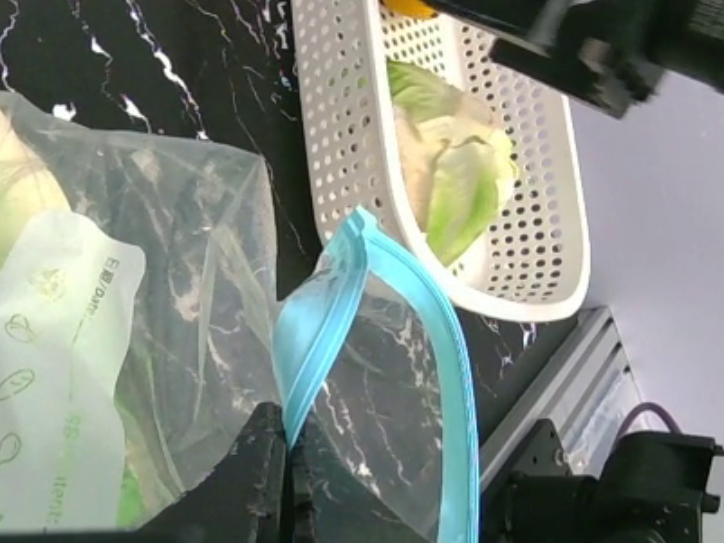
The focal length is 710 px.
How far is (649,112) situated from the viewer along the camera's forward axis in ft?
2.215

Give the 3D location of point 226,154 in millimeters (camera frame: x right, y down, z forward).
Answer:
(-77, -66, 401)

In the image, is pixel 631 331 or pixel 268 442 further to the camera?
pixel 631 331

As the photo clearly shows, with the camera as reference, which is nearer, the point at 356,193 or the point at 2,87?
the point at 2,87

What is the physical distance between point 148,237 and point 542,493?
13.49 inches

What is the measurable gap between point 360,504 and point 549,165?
524mm

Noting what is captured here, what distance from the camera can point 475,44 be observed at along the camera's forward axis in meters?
0.622

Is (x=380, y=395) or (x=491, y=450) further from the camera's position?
(x=491, y=450)

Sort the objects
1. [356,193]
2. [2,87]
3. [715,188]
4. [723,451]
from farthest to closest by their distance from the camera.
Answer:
[715,188] → [723,451] → [356,193] → [2,87]

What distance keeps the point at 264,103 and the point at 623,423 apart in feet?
1.724

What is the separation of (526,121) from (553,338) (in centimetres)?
22.0

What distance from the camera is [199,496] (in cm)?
8.9

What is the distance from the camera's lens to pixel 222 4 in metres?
0.436

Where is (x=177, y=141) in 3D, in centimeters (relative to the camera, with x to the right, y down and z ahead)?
(-10.0, -7.0, 38.0)

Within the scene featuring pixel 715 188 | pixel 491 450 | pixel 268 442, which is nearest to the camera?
pixel 268 442

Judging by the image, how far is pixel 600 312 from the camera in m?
0.776

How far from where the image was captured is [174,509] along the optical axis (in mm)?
85

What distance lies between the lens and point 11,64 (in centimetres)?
31.9

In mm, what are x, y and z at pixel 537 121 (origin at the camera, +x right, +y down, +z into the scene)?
(139, -119, 589)

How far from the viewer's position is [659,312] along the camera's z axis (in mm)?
759

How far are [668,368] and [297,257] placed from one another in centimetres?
51.7

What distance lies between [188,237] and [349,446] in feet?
0.542

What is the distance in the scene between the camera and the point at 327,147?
43.4 centimetres
